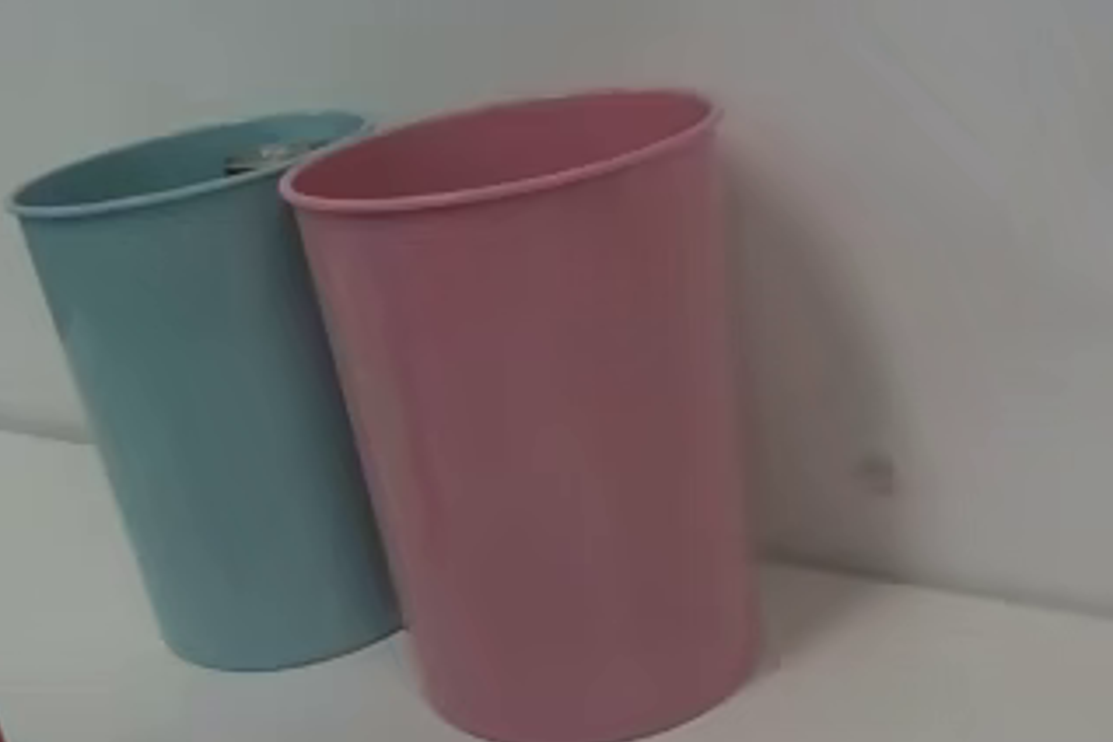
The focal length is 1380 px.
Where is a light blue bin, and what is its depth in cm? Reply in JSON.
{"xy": [194, 337], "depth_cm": 56.0}
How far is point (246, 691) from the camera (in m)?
0.621
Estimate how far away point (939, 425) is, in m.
0.565
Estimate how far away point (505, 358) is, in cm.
46.7
